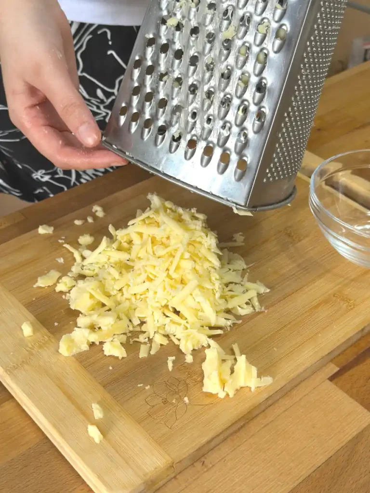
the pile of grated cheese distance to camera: 54.2 cm
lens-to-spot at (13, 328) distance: 53.9 cm
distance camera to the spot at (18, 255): 59.2 cm
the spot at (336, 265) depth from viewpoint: 59.0 cm
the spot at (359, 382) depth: 52.1 cm
